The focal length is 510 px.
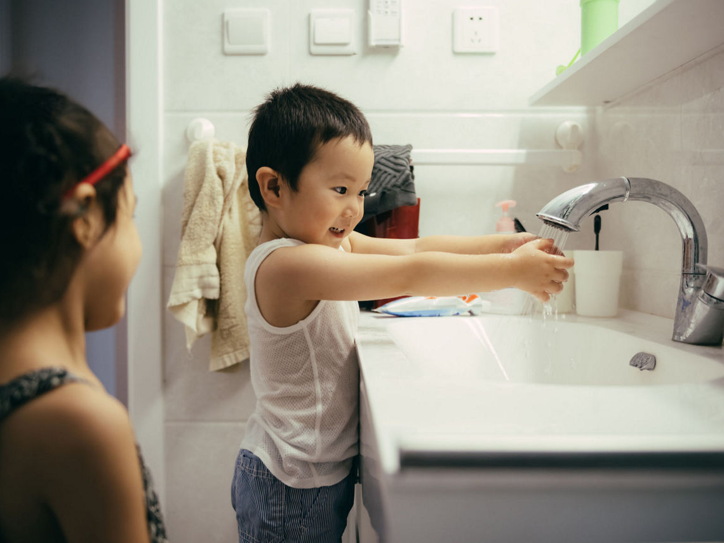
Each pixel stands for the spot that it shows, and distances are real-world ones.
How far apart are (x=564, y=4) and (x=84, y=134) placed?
1.20m

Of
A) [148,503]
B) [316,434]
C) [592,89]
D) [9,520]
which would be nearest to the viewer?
[9,520]

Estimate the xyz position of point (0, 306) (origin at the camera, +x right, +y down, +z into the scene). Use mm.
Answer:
(-276, 27, 380)

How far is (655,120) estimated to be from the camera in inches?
38.5

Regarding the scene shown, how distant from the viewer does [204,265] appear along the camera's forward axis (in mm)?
1085

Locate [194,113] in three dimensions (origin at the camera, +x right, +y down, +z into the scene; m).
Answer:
(-0.40, -0.38, 1.20)

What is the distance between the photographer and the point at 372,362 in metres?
0.57

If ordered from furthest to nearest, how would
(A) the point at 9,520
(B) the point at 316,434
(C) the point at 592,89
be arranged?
(C) the point at 592,89
(B) the point at 316,434
(A) the point at 9,520

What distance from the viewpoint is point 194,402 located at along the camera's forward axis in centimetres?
122

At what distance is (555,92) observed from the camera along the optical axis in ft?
3.56

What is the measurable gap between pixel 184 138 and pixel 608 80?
935 mm

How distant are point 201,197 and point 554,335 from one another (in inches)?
30.4

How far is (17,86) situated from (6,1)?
2.06m

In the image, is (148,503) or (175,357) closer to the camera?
(148,503)

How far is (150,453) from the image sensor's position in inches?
47.7

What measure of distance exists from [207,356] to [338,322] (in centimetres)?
61

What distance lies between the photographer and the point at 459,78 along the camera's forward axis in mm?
1220

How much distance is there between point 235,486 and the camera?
0.75 meters

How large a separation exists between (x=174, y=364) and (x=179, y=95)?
2.12 feet

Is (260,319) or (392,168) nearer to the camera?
(260,319)

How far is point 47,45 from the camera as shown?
6.48 ft

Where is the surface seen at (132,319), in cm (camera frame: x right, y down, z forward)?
(-55, 12, 120)

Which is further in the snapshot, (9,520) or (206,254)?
(206,254)
